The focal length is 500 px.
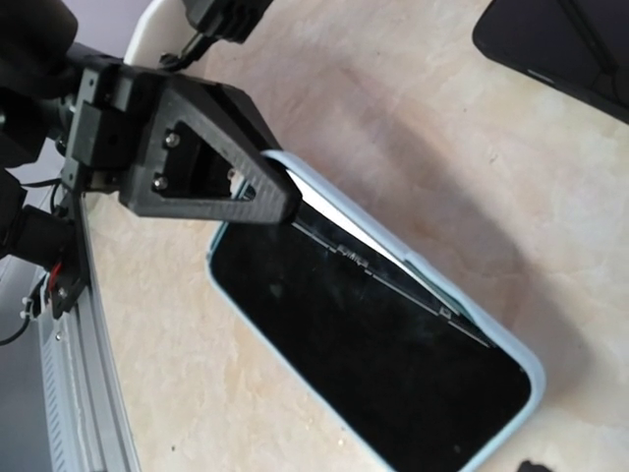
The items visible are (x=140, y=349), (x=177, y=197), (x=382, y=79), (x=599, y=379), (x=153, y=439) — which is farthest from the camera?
(x=140, y=349)

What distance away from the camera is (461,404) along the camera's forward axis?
0.564ft

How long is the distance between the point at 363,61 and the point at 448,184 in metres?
0.125

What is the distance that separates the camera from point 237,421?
0.909ft

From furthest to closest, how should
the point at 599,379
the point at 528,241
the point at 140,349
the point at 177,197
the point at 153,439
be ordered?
the point at 140,349, the point at 153,439, the point at 177,197, the point at 528,241, the point at 599,379

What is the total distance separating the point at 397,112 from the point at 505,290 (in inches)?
5.03

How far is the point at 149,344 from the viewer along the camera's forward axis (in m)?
0.369

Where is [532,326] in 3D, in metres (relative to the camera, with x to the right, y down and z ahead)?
(0.088, 0.036, 0.187)

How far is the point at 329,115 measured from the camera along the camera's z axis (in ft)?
1.056

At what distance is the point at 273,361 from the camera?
0.275m

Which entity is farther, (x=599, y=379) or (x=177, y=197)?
(x=177, y=197)

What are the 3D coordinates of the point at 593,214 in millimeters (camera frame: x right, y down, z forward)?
(114, -9, 185)

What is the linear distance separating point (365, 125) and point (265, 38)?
0.184 m

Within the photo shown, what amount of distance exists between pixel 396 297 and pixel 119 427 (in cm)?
27.7

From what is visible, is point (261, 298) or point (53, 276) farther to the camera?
point (53, 276)

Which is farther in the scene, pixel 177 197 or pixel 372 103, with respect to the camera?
pixel 372 103

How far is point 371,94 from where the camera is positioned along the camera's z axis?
30.2cm

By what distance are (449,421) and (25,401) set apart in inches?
20.25

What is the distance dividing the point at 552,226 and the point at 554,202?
1.1cm

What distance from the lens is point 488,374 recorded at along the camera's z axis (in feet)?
0.546

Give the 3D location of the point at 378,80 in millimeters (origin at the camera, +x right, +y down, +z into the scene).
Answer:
(43, -97, 302)

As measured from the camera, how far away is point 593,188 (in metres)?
0.189

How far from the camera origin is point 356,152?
0.958 ft
